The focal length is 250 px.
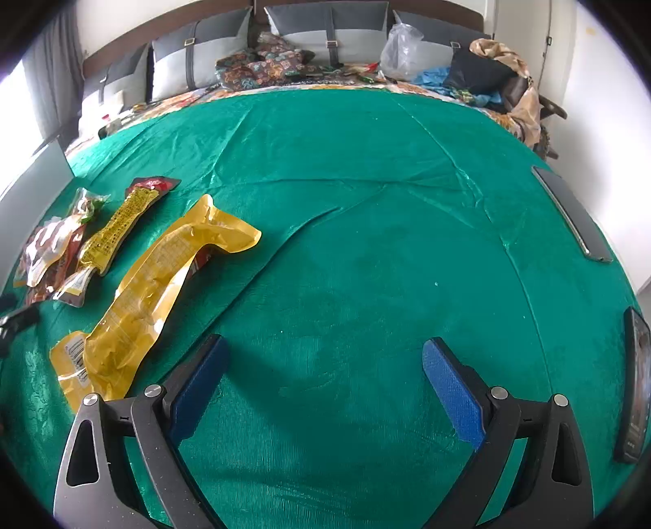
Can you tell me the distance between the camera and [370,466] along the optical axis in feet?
0.263

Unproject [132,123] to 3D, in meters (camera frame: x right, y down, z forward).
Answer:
(-0.782, -0.603, 0.688)

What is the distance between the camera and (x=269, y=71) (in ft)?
2.285

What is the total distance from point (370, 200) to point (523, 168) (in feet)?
0.850

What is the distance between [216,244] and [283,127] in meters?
0.209

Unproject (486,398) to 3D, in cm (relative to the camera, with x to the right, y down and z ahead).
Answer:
(5.4, 4.2, 6.1)

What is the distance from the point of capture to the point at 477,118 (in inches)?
13.88

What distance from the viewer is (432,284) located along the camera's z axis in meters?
0.134

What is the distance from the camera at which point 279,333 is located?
0.119 m

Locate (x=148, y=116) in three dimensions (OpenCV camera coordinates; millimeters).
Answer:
(-691, -606, 691)

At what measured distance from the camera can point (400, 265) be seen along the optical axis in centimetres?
14.2

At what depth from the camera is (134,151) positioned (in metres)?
0.286

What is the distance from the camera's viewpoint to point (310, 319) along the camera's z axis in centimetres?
12.3

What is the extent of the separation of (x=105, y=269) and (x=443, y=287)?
0.235 m

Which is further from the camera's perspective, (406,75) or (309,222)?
(406,75)

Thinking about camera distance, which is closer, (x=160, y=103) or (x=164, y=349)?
(x=164, y=349)

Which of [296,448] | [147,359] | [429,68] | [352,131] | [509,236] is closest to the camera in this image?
[296,448]

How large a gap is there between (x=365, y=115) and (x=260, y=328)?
311 millimetres

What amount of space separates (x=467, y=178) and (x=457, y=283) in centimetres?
13.3

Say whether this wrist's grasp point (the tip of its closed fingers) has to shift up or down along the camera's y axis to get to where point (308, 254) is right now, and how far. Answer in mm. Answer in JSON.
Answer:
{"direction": "up", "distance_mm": 44}

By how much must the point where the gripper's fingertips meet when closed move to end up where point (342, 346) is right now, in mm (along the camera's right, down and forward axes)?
(9, 0, -15)

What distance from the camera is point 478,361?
0.344 feet

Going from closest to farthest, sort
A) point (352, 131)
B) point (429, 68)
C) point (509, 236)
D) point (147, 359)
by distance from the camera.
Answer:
point (147, 359), point (509, 236), point (352, 131), point (429, 68)

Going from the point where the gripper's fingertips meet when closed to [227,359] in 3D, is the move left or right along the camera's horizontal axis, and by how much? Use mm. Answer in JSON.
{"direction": "left", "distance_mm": 45}

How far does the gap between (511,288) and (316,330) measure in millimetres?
129

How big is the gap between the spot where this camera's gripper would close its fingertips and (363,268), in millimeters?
45

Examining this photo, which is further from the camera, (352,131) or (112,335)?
(352,131)
